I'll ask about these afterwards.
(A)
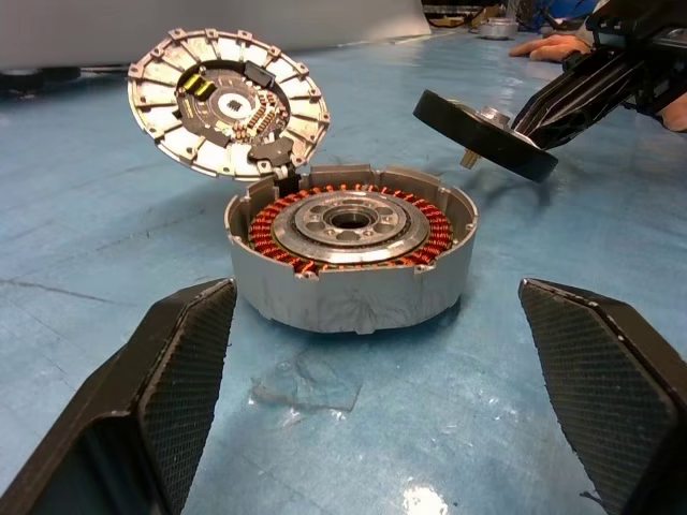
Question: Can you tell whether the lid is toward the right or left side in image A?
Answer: Left

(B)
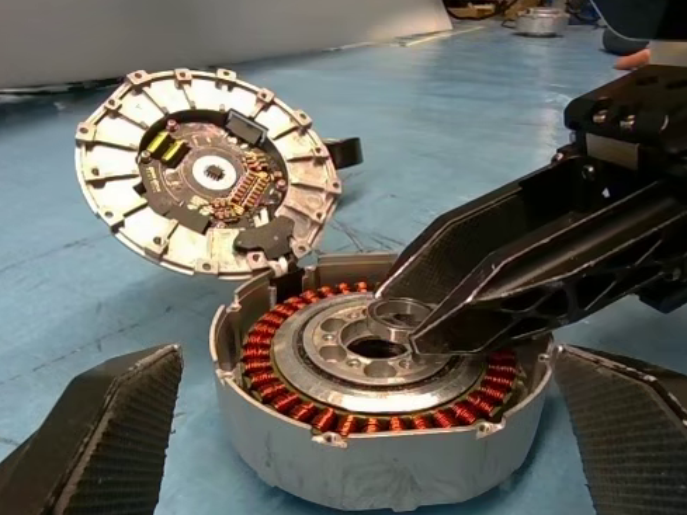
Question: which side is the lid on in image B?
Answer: Left

